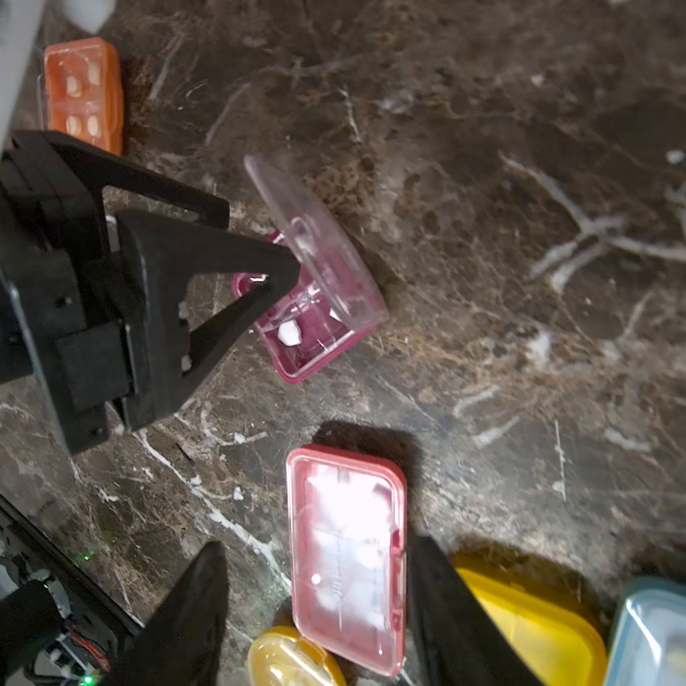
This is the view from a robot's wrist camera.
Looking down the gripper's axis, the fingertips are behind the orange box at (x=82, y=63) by 9.2 inches.
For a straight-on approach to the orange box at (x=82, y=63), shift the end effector 6.2 inches to the left and 5.0 inches up.
